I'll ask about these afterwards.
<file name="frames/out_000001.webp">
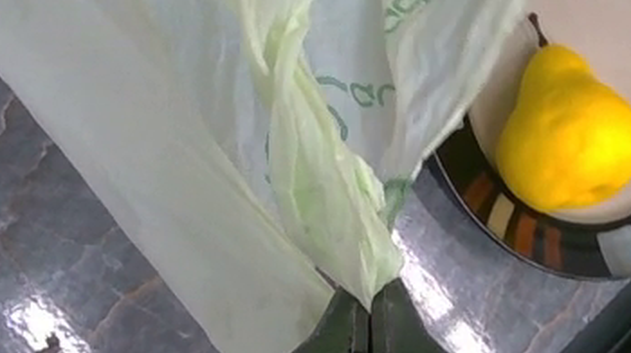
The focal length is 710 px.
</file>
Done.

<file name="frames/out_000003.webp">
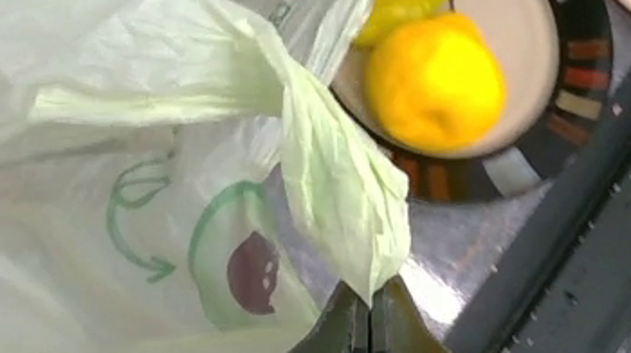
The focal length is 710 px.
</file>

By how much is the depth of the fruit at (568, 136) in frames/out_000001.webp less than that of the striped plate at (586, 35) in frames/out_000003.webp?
10.9 cm
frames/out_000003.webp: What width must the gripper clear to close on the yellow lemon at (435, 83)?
7.3 cm
